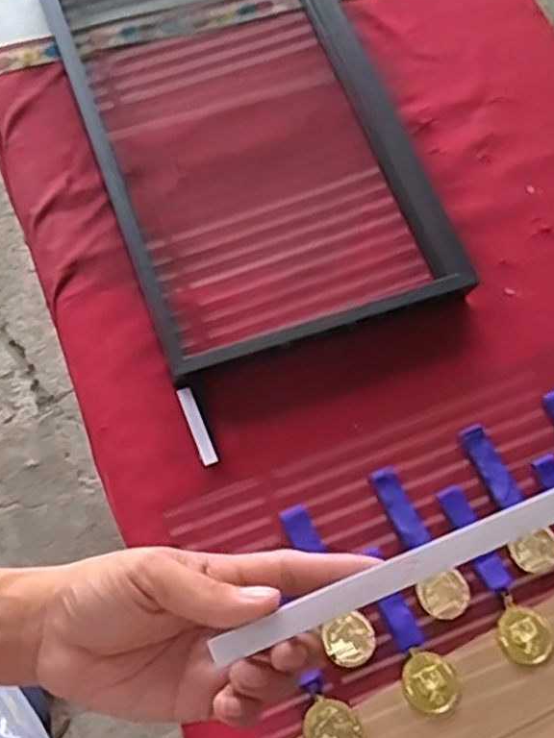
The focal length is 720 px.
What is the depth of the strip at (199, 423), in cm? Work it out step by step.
Endpoints: (183, 388), (212, 466)
Real size ≈ 8.4 cm
Size in pixels = √((212 − 183)² + (466 − 388)²) = 83 px
Depth = focal length × real size / size in pixels = 720 × 8.4 / 83 = 72.9 cm
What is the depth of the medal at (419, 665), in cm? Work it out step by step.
Endpoints: (401, 595), (440, 714)
Real size ≈ 11.7 cm
Size in pixels = √((440 − 401)² + (714 − 595)²) = 125 px
Depth = focal length × real size / size in pixels = 720 × 11.7 / 125 = 67.4 cm
